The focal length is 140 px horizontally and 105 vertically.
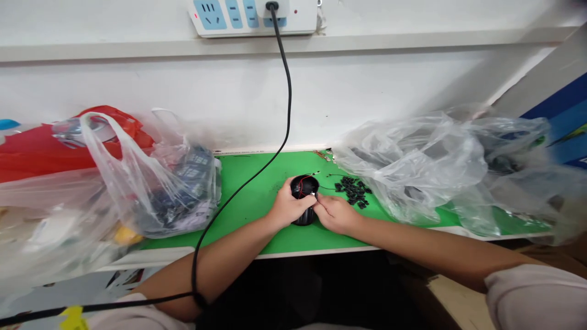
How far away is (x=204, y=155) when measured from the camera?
38.9 cm

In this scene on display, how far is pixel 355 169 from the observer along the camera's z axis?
313 mm

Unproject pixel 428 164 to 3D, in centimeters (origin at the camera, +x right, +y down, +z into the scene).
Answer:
(24.9, -0.1, 27.3)

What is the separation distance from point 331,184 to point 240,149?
0.33 metres

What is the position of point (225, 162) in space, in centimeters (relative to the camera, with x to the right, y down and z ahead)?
(-23.4, -1.3, 47.4)

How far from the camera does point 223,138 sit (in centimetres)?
46.1

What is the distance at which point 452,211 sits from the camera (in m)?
0.32

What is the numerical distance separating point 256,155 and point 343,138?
0.30 metres

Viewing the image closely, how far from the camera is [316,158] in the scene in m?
0.48

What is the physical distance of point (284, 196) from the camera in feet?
0.97

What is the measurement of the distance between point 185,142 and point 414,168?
470 mm

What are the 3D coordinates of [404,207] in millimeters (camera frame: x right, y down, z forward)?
(235, 122, 315)

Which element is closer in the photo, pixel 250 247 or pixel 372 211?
pixel 250 247

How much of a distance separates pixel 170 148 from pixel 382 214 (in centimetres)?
50.6

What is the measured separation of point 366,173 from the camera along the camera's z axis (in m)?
0.29

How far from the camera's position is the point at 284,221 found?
268 millimetres

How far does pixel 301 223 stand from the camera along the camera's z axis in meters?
0.30

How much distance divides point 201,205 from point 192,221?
0.04 meters

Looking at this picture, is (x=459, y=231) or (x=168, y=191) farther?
(x=459, y=231)

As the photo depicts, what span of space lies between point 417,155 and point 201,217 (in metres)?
0.46
